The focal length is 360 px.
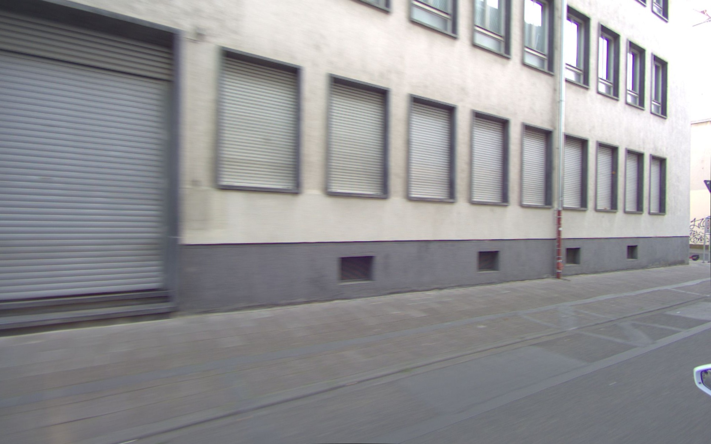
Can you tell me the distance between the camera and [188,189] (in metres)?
5.19

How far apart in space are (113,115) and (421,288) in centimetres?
599

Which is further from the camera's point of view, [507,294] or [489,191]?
[489,191]

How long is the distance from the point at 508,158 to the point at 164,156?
754 cm

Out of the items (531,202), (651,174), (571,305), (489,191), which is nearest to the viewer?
(571,305)

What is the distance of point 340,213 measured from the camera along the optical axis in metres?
6.51

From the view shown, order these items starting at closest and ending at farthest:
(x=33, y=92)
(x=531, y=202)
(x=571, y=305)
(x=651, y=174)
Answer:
(x=33, y=92) < (x=571, y=305) < (x=531, y=202) < (x=651, y=174)

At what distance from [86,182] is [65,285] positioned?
1332 millimetres

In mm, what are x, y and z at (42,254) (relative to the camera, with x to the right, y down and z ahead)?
(-4050, 360, 4674)

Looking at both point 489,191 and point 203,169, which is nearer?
point 203,169

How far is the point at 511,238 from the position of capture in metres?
9.08

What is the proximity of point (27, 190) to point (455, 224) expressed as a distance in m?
7.21

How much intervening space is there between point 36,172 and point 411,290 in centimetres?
620

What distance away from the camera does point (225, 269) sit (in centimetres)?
553

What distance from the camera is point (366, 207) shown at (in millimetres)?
6810

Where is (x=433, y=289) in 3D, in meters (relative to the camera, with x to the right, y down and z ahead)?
(1.58, 1.32, 7.69)

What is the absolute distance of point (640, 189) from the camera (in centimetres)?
1281

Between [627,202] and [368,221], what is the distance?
10832 mm

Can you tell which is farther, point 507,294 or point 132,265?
point 507,294

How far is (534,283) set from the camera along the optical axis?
8.76 meters

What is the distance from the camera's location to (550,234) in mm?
9988

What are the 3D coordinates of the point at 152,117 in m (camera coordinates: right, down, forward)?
(-2.99, -1.50, 5.30)

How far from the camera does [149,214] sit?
5.32 m
